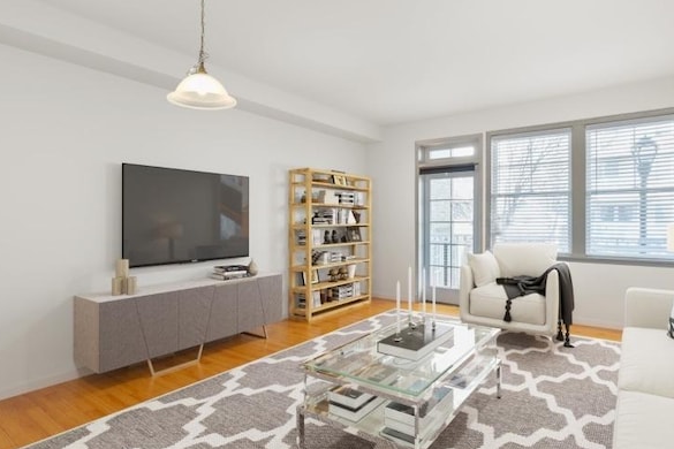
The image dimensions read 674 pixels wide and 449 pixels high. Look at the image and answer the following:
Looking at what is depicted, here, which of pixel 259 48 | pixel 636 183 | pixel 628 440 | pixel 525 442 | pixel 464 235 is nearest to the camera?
pixel 628 440

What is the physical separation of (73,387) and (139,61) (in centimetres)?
248

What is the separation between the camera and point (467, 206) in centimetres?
539

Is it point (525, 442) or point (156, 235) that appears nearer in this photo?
point (525, 442)

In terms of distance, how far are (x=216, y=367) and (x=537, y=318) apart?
2742mm

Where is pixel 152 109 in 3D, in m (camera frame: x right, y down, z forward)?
(-1.61, -1.00, 3.54)

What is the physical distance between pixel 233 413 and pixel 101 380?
1275mm

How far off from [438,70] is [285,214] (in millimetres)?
2341

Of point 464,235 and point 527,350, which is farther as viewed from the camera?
point 464,235

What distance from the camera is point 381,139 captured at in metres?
6.03

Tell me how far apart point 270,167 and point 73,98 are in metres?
2.05

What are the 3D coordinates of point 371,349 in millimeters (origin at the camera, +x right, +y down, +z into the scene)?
(207, 746, 2380)

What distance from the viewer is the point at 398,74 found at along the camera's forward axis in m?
3.91

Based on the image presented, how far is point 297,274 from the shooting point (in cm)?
497

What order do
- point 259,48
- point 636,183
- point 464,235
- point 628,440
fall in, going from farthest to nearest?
point 464,235
point 636,183
point 259,48
point 628,440

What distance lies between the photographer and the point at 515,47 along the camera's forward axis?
330 centimetres

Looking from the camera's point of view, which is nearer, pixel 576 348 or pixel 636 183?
pixel 576 348

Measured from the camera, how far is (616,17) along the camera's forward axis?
282cm

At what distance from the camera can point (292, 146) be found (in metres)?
4.97

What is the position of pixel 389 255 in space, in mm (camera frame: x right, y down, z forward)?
(793, 456, 5948)

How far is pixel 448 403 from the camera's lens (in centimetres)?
210

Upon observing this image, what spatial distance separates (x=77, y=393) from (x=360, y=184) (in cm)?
424

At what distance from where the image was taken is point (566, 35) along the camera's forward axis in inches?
121
